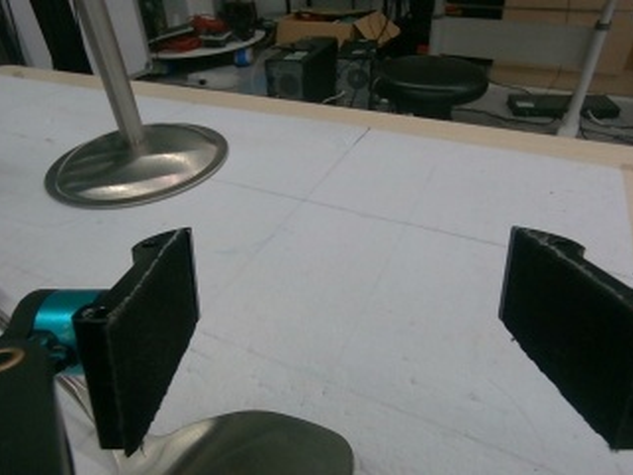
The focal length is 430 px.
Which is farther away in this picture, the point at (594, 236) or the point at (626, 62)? the point at (626, 62)
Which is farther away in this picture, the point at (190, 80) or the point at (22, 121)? the point at (190, 80)
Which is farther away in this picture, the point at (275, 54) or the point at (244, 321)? the point at (275, 54)
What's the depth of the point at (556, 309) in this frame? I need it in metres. 0.08 m
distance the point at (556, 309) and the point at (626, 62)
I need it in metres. 2.49 m
